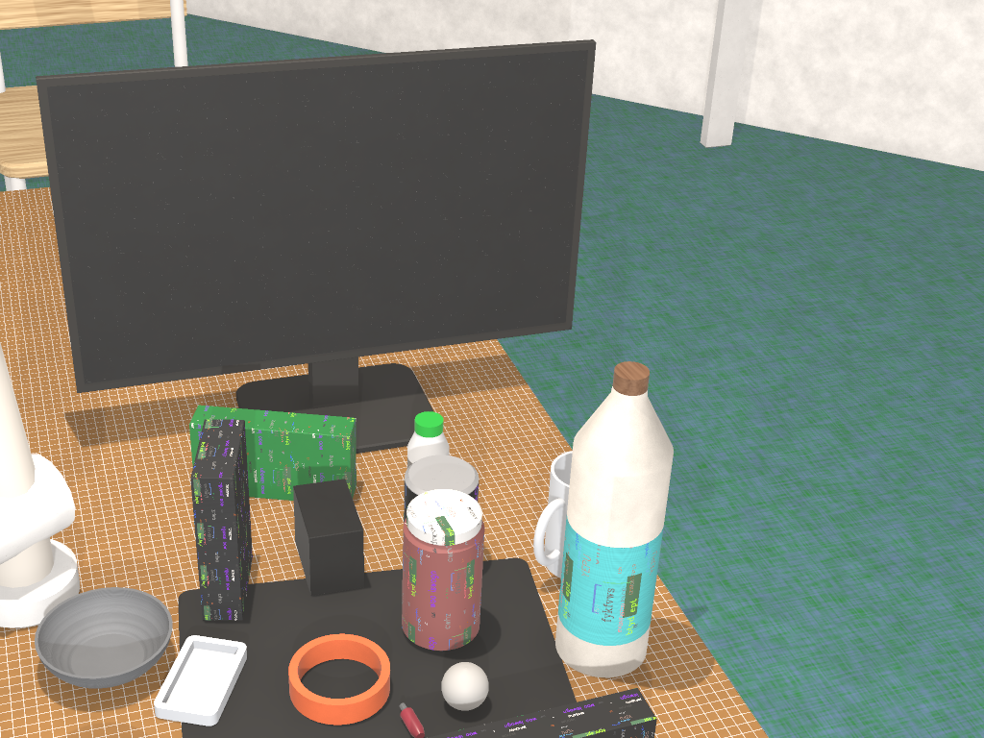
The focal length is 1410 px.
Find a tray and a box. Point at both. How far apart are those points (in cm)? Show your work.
Tray: pixel (201, 680), depth: about 128.8 cm
Box: pixel (329, 536), depth: about 136.5 cm
Gap in the image plane: about 16.3 cm
Depth gap = 136.5 - 128.8 = 7.7 cm
Total distance = sqrt(gap in the image plane^2 + depth gap^2) = sqrt(16.3^2 + 7.7^2) = 18.0 cm
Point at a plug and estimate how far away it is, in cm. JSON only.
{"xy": [411, 722], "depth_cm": 124.4}
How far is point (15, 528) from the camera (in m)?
1.289
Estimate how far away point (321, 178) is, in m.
1.506
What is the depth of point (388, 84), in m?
1.475
